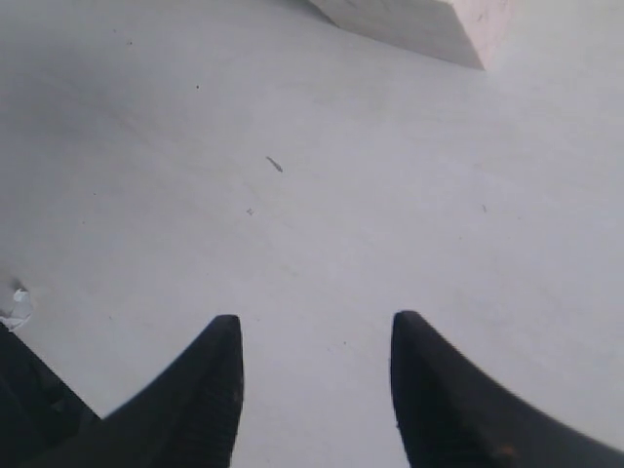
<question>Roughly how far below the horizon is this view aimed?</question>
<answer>about 62°</answer>
